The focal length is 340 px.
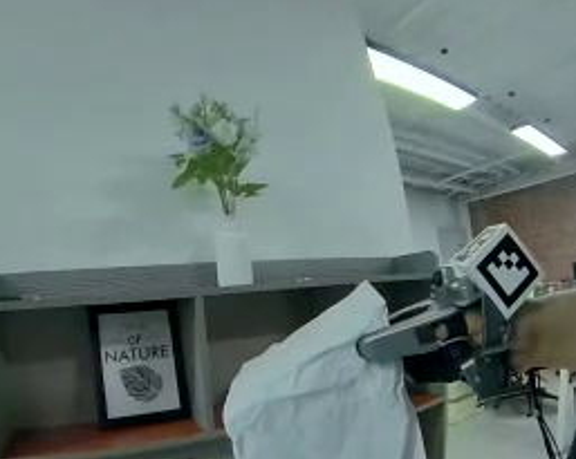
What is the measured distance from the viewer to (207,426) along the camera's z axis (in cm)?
42.4

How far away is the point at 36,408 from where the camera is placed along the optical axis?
0.387 m

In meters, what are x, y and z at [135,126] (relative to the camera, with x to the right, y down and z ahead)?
(-0.281, -0.208, 0.606)

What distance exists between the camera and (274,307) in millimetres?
672

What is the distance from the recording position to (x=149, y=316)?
521 millimetres

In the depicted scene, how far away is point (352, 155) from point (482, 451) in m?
2.771

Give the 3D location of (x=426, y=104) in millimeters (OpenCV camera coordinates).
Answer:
(1404, -1264, 3441)

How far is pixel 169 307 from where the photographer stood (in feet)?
1.793

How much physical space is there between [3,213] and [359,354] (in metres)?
0.577

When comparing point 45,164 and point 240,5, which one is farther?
point 240,5

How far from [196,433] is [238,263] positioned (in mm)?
290

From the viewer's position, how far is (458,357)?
0.340 metres

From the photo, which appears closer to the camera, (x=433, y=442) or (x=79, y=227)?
(x=79, y=227)

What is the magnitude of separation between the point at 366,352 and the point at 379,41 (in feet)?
8.941

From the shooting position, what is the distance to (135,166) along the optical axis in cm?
58.7

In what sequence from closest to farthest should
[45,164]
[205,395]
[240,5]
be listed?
1. [205,395]
2. [45,164]
3. [240,5]

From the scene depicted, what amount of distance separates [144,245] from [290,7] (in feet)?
2.707

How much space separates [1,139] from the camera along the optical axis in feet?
1.518

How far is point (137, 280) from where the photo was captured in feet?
1.737

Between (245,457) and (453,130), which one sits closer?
(245,457)

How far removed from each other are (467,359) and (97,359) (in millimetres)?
508

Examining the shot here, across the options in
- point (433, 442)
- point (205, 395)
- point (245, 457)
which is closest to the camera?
point (245, 457)

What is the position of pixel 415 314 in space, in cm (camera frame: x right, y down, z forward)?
(14.7, 9.2, 38.0)
